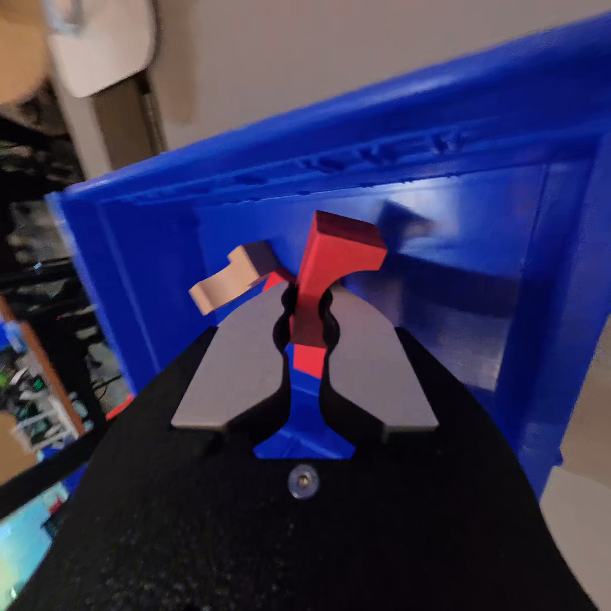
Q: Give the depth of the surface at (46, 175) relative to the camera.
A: About 149.4 centimetres from the camera.
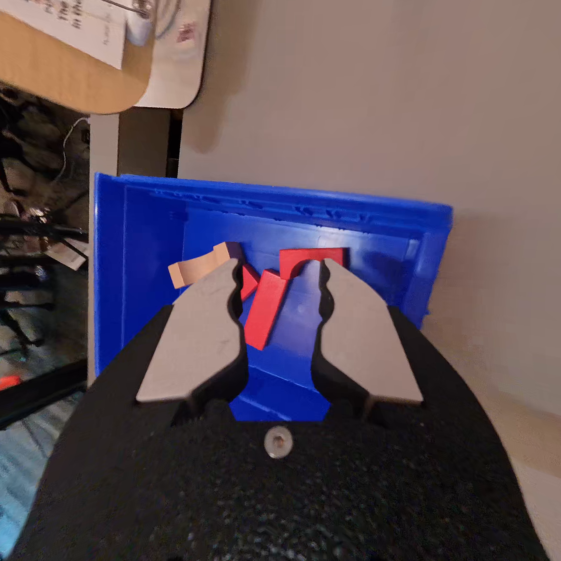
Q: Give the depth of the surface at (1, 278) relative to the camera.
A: About 157.3 centimetres from the camera.
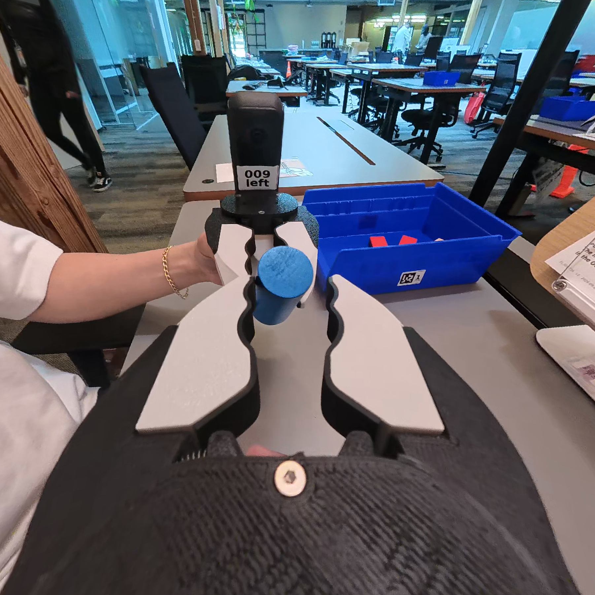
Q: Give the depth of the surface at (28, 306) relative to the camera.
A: About 32.2 centimetres from the camera.
